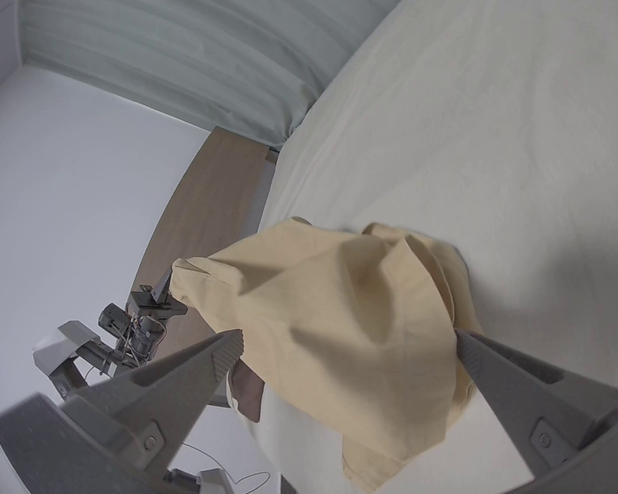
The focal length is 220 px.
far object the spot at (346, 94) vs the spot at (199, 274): the spot at (346, 94)
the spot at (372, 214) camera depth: 317 mm
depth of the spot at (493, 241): 146 mm
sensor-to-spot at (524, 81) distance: 122 mm
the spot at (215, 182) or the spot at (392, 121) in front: the spot at (392, 121)
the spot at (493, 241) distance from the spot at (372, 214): 186 mm
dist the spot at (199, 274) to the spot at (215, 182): 1064 mm
